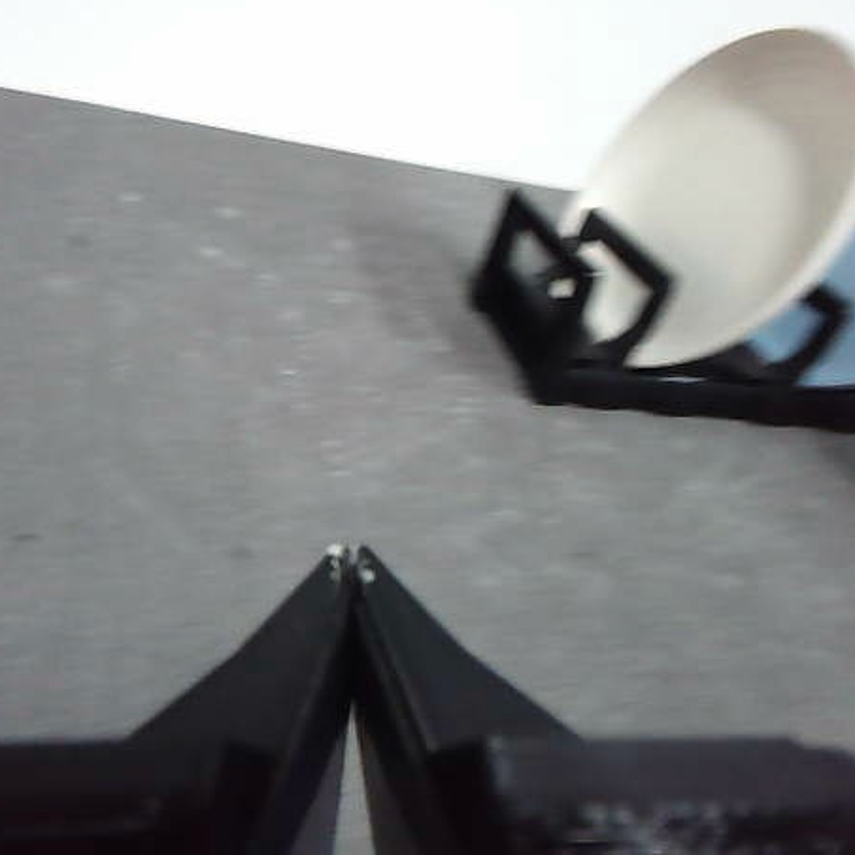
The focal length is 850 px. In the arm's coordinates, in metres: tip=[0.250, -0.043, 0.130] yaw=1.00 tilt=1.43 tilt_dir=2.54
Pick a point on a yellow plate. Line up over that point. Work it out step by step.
Yellow plate: at (733, 195)
Spot straight below the gripper: below the picture
Error right in the picture ≈ 0.222 m
Error up in the picture ≈ 0.385 m
Picture right, in the arm's axes = (cos(yaw), sin(yaw)) = (cos(1.00), sin(1.00)) = (0.540, 0.841)
Picture up, in the arm's axes = (-sin(yaw), cos(yaw)) = (-0.841, 0.540)
Move = error right × picture right + error up × picture up = 0.222 × (0.540, 0.841) + 0.385 × (-0.841, 0.540) = (-0.204, 0.395) m
New position = tip + move = (0.250, -0.043) + (-0.204, 0.395) = (0.046, 0.352) m
Length of the move = √((-0.204)² + 0.395²) = 0.445 m
Already lined up (within 0.02 m)? 0.445 ≥ 0.02, so no
